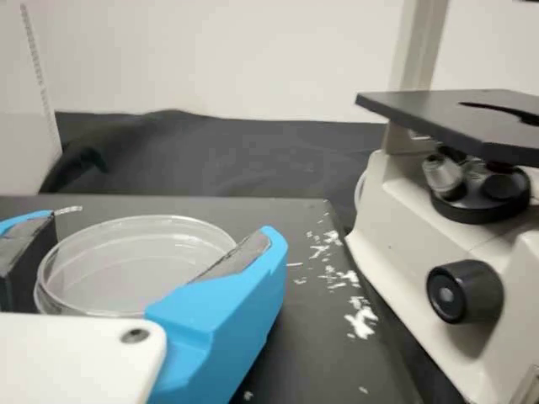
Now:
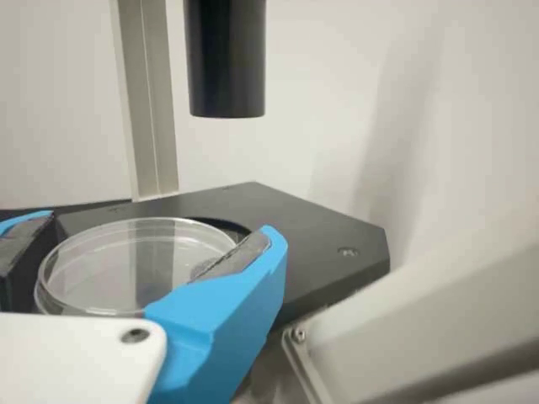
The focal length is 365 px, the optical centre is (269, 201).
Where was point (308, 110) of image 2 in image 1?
out of view
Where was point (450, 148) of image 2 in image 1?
out of view
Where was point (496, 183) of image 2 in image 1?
out of view
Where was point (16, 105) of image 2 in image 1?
[242, 27]
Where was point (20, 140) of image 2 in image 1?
[240, 59]
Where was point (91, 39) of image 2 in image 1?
out of view
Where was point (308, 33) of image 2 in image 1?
out of view
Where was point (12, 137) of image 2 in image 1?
[234, 56]
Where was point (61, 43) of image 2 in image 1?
out of view
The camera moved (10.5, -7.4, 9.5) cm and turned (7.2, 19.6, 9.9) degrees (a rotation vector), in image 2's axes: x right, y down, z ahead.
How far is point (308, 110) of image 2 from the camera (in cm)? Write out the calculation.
Same point in image 1: out of view, so can't triangulate
Depth ~ 46.2 cm
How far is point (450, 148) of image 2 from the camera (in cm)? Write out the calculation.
Same point in image 1: out of view, so can't triangulate
Depth ~ 33.7 cm
